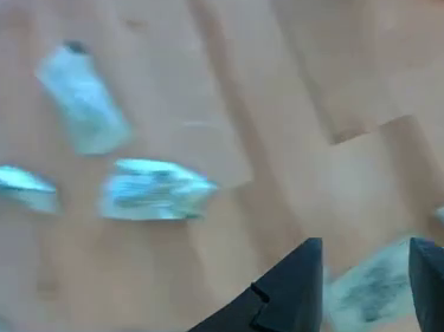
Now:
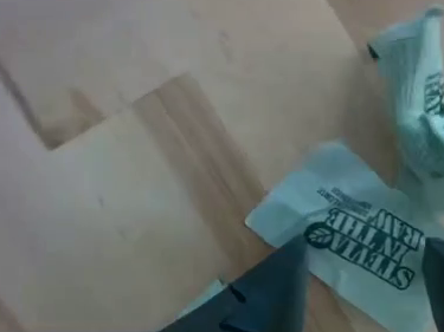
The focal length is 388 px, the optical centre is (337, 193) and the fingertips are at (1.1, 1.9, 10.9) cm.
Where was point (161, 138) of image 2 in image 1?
[392, 150]
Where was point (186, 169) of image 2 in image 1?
[403, 174]
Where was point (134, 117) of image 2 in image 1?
[379, 135]
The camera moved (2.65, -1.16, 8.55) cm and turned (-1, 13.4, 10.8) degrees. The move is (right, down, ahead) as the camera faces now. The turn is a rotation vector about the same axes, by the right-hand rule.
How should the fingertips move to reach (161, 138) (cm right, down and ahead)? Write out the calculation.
Match in image 1: (392, 150)
Lens distortion: small
Corrected for the turn = (392, 150) rotated by (1, -13.4, -10.8) degrees = (292, 142)
Disparity in x = 292 - 161 = 131 px
Pixels from centre = 292 - 337 = -45 px
Depth = (focal length · move right - pixels from centre · move ahead) / disparity = (388 · 2.65 - (-45) · 8.55) / 131 = (1028.2 - (-384.75)) / 131 = 1412.95 / 131 = 10.8 cm
Right of the camera = (x - centre x) · depth / focal length = (161 - 337) · 10.8 / 388 = -4.9 cm
Down from the camera = (y - centre y) · depth / focal length = (138 - 193) · 10.8 / 388 = -1.5 cm
Offset = (right, down, depth) - fingertips = (-4.9, -1.5, 10.8) - (1.1, 1.9, 10.9) = (-6.0, -3.4, -0.1) cm
Between the fingers? no
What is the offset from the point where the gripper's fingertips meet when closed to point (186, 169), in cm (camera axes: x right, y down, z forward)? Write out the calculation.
Match in image 1: (403, 174)
Lens distortion: small
Corrected for the turn = (403, 174) rotated by (1, -13.4, -10.8) degrees = (307, 164)
Disparity in x = 307 - 186 = 121 px
Pixels from centre = 307 - 337 = -30 px
Depth = (focal length · move right - pixels from centre · move ahead) / disparity = (388 · 2.65 - (-30) · 8.55) / 121 = (1028.2 - (-256.5)) / 121 = 1284.7 / 121 = 10.6 cm
Right of the camera = (x - centre x) · depth / focal length = (186 - 337) · 10.6 / 388 = -4.1 cm
Down from the camera = (y - centre y) · depth / focal length = (169 - 193) · 10.6 / 388 = -0.7 cm
Offset = (right, down, depth) - fingertips = (-4.1, -0.7, 10.6) - (1.1, 1.9, 10.9) = (-5.2, -2.6, -0.3) cm
Between the fingers? no
